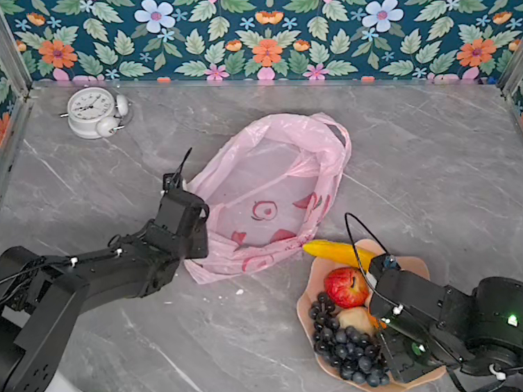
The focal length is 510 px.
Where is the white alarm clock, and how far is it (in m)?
(92, 112), 1.119 m
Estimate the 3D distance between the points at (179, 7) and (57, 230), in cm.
52.8
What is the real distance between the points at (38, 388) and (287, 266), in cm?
53.3
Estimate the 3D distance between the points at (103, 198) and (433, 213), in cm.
66.2
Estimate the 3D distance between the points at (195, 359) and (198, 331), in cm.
4.3
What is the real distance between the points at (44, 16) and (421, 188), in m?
0.89
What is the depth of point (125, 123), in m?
1.13
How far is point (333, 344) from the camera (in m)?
0.77
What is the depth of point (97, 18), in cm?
112.4
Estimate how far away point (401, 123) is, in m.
1.16
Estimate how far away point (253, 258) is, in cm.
89.0
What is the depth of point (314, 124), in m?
0.99
